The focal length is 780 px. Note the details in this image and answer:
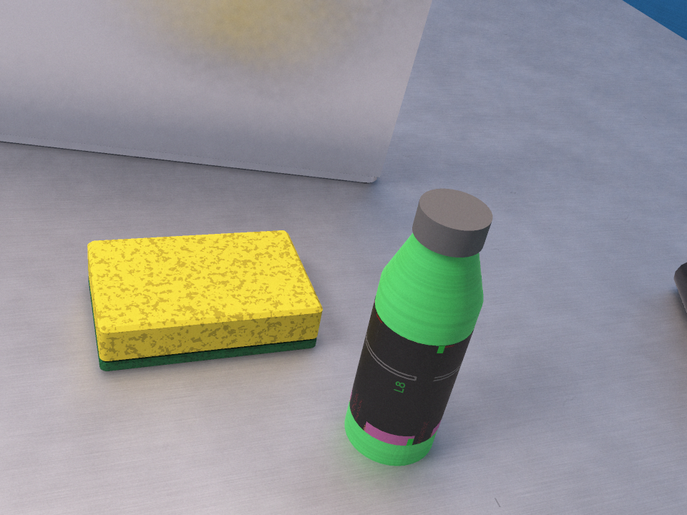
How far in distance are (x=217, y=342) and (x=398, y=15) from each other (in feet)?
0.737

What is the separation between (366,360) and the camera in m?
0.351

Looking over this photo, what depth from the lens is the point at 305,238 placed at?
50.8 cm

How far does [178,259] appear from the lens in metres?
0.422

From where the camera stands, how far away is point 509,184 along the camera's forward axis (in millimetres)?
613

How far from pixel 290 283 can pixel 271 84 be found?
0.153 m

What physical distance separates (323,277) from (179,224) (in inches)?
3.91

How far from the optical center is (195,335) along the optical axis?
15.39 inches

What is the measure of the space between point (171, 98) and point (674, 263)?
0.371 metres

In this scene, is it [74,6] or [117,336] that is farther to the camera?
[74,6]

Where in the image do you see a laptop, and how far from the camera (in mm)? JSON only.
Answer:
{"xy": [212, 80], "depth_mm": 502}

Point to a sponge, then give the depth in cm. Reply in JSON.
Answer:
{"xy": [199, 298], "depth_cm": 39.9}

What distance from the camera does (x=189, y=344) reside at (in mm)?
393

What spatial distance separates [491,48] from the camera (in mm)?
853

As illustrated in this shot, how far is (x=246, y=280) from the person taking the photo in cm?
41.8

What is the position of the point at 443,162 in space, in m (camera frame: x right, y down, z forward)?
(0.080, -0.077, 0.625)

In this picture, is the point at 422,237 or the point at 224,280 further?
the point at 224,280

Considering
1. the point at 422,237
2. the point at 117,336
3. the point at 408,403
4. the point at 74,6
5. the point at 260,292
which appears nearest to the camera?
the point at 422,237

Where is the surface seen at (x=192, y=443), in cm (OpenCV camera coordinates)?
(-7.0, 8.6, 36.2)
